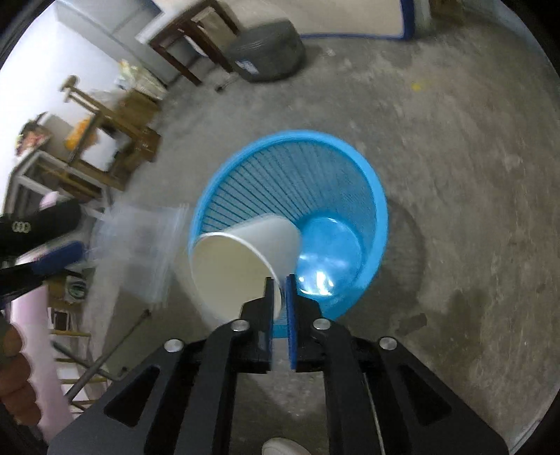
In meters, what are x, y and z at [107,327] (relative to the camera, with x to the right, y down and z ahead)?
(-0.844, 0.481, 0.743)

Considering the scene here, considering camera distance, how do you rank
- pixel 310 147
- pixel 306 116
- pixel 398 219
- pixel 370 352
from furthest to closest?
pixel 306 116
pixel 398 219
pixel 310 147
pixel 370 352

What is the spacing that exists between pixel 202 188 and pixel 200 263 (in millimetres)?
556

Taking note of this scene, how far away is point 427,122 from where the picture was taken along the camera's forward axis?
37.3 cm

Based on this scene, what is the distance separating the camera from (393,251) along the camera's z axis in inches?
13.70

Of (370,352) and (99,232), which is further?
(99,232)

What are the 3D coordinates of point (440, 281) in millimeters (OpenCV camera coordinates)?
(287, 90, 292)

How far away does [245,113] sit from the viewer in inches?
26.34

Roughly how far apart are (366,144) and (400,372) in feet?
1.588

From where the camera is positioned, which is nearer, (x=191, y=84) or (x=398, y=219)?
(x=398, y=219)

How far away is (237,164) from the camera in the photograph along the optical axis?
0.284 meters

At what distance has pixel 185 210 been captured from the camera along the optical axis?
65.0 centimetres

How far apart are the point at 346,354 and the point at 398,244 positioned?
0.351 meters

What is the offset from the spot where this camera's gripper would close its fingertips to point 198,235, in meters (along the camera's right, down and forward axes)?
(-0.108, -0.030, 0.152)

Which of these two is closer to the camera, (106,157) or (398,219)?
(398,219)

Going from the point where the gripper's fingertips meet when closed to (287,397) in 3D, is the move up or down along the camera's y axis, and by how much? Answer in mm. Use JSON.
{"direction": "down", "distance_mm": 306}

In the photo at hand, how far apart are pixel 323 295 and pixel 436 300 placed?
0.210 metres

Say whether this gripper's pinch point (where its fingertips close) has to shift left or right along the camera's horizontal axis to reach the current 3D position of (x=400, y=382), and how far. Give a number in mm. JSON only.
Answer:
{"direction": "right", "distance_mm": 35}

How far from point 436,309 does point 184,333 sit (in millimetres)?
605

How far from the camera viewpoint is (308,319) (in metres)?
0.083

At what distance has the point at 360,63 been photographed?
515 mm

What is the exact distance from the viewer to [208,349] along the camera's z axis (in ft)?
0.204

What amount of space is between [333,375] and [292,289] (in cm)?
5.4

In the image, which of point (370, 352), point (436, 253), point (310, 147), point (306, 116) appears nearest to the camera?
point (370, 352)

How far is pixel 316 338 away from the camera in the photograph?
7.1 cm

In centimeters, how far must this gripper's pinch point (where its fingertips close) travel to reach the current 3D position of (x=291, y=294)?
3.2

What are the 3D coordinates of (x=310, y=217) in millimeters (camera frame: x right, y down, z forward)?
(64, -25, 406)
